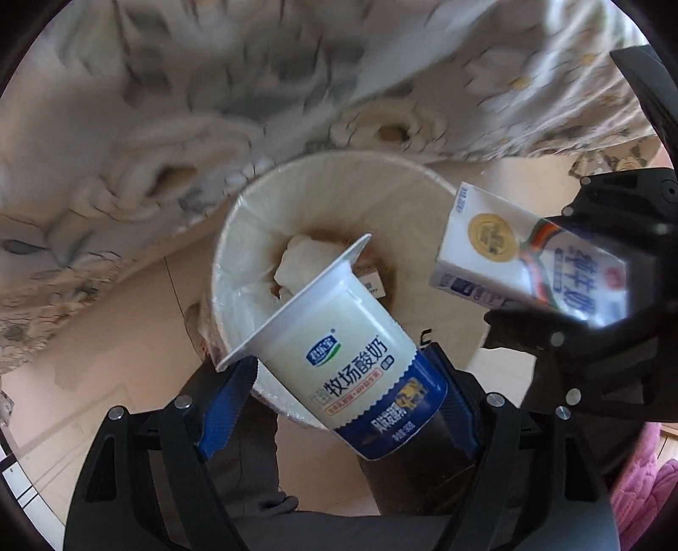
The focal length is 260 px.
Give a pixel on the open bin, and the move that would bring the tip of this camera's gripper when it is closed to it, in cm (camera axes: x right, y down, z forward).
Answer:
[237, 237], offset (-8.9, -7.2, 7.5)

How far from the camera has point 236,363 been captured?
91mm

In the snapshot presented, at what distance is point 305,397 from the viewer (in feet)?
0.258

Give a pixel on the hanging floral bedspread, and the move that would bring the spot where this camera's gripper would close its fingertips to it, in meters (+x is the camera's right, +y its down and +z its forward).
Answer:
[212,85], offset (-0.035, -0.088, -0.082)

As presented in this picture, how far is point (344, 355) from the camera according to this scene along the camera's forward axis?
0.246 feet

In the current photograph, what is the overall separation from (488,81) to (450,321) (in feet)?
0.784

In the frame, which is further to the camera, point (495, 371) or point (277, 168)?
point (495, 371)

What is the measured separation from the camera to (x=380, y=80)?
79 millimetres

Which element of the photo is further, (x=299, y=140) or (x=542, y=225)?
(x=299, y=140)

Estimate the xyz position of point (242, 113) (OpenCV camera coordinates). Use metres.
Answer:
(-0.034, -0.057, 0.070)

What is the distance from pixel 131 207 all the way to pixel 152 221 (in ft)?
0.112

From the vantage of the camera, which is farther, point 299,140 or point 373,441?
point 299,140

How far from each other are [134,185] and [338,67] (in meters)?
0.086

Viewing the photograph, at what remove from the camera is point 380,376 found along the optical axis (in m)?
0.075

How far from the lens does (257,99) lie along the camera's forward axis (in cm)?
6.6

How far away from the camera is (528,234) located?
0.103 m

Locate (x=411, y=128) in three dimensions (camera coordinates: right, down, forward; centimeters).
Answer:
(4.9, -11.0, 15.9)

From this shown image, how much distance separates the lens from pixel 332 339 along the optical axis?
7.5cm

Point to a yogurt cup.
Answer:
[351,365]

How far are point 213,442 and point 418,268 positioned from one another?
33.0 centimetres
